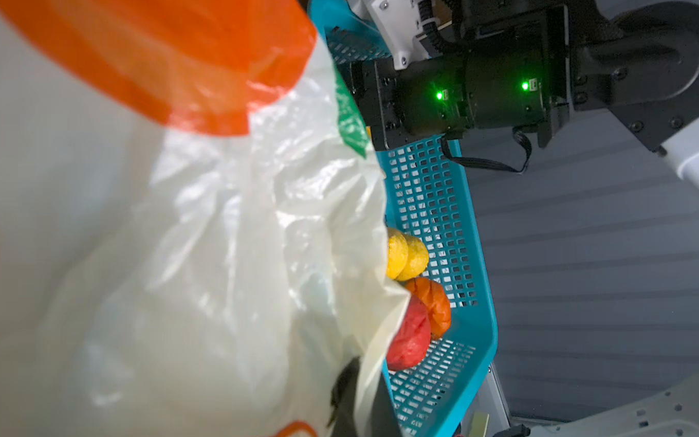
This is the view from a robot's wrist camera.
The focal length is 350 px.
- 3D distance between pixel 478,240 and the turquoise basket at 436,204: 6.8 cm
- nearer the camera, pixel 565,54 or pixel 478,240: Pixel 565,54
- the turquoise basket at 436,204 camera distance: 46.0 cm
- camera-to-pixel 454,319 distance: 45.3 cm
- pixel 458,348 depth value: 41.6 cm
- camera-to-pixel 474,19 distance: 21.8 cm
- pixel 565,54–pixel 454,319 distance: 33.3 cm
